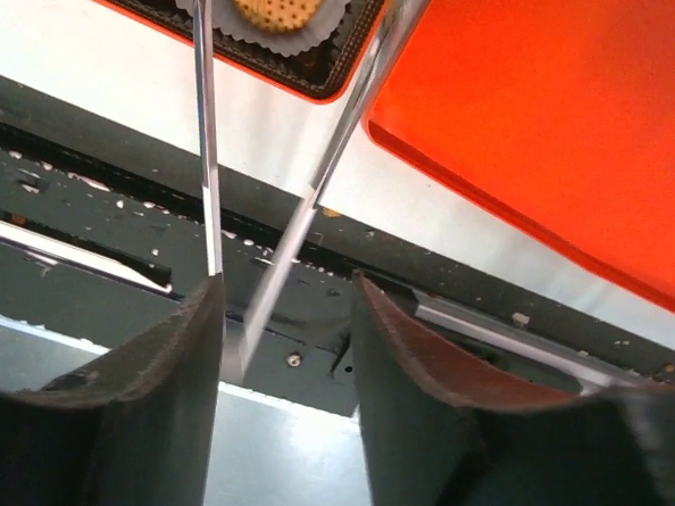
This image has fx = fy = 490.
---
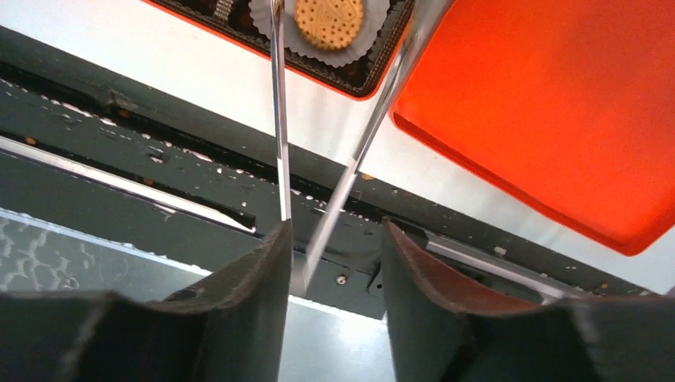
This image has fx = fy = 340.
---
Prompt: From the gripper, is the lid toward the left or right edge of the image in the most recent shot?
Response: Right

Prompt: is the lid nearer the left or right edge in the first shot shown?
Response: Right

